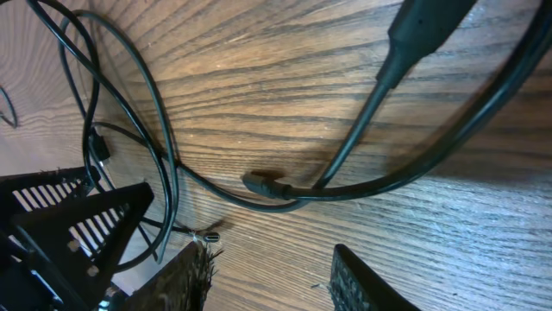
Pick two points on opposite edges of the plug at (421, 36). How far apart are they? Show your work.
Physical size: about 1.4 cm
Opposite edges: (396, 16), (436, 48)
Size in pixels = sqrt((436 - 396)^2 + (48 - 16)^2) = 51 px
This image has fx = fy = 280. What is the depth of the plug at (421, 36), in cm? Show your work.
Depth = focal length * physical size / size in pixels = 280 * 1.4 / 51 = 7.7 cm
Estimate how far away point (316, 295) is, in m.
0.172
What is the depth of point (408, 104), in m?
0.090
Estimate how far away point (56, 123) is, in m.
0.350
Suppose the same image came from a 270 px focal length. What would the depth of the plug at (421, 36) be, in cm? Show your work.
Depth = focal length * physical size / size in pixels = 270 * 1.4 / 51 = 7.4 cm
